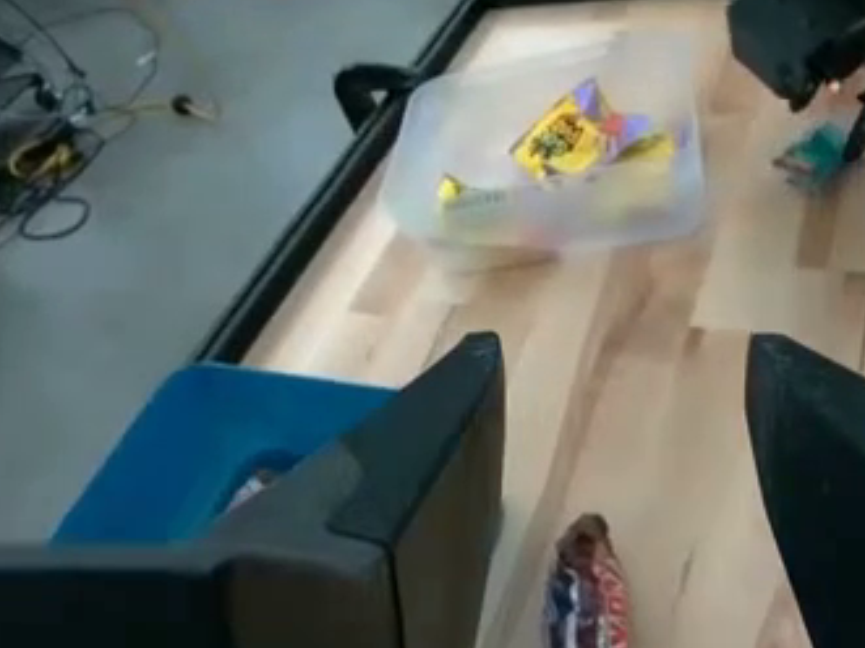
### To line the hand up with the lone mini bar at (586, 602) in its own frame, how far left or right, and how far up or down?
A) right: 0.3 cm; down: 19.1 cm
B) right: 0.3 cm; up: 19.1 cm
A)

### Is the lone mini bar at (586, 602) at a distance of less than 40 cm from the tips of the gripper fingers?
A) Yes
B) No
A)

